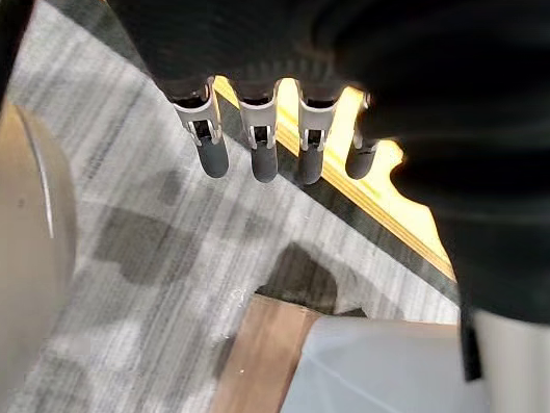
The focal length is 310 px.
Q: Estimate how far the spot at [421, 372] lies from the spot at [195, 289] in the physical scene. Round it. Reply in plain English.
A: A straight line from the spot at [195, 289] to the spot at [421, 372] would be 38 cm long.
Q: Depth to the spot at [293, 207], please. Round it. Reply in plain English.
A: The distance from the camera to the spot at [293, 207] is 69 cm.
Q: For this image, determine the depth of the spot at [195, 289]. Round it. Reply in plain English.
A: The z-distance from the camera to the spot at [195, 289] is 55 cm.
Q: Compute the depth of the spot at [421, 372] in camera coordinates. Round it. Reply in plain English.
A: The camera is separated from the spot at [421, 372] by 31 cm.
